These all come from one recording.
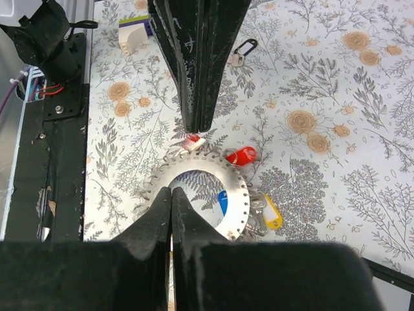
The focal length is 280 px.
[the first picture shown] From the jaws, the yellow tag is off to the right as seen in the photo.
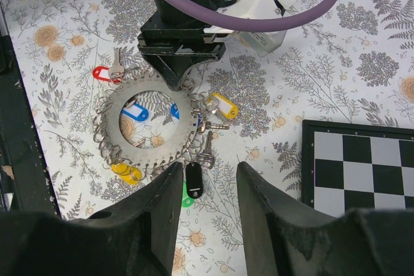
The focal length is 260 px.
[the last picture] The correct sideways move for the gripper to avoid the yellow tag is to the right.
